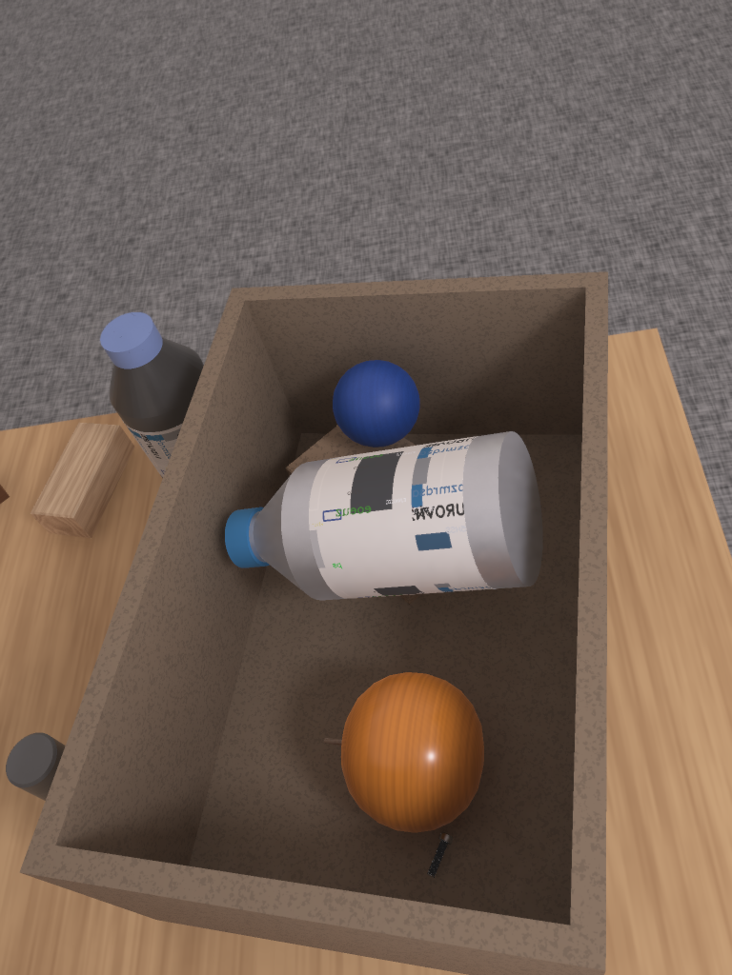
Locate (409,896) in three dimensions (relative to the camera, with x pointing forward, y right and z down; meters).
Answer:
(0.367, 0.020, 0.184)

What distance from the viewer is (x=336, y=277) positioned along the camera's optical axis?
173.8 centimetres

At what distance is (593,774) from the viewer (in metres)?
0.27

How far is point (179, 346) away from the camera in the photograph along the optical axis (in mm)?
465

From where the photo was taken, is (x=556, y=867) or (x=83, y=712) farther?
(x=556, y=867)

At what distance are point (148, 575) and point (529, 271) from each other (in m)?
1.42

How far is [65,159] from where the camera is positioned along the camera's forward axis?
225.3cm

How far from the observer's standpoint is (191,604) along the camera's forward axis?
0.39 meters

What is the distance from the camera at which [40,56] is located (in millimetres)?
2666

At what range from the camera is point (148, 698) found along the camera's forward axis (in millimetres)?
354

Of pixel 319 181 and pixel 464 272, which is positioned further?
pixel 319 181

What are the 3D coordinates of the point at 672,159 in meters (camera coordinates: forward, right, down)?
(1.737, 0.652, -0.699)

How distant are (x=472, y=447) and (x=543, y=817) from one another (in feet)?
0.57

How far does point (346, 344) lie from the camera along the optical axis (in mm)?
460

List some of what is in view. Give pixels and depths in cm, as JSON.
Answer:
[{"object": "bolt", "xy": [439, 852], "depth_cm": 37.1}, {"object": "block", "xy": [83, 480], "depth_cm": 52.1}]

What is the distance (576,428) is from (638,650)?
14.0 centimetres

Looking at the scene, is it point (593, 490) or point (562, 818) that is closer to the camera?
point (593, 490)

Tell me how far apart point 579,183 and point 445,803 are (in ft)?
5.49
